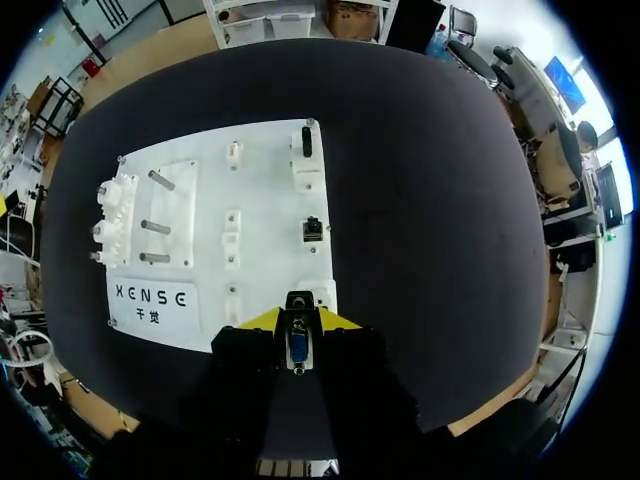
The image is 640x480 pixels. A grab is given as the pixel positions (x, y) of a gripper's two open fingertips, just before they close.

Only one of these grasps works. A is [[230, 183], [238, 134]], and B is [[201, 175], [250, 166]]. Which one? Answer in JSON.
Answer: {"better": "A", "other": "slips"}

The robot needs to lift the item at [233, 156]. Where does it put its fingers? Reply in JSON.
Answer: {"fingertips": [[220, 156], [250, 155]]}

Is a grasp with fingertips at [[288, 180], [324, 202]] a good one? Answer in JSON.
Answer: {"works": false, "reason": "slips"}

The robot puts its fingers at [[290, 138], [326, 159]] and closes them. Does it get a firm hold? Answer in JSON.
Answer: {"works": true}

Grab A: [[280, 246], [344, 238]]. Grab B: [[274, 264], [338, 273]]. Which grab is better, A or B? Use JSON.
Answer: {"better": "A", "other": "misses"}

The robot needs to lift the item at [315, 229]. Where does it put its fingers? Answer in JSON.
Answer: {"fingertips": [[290, 234], [332, 232]]}

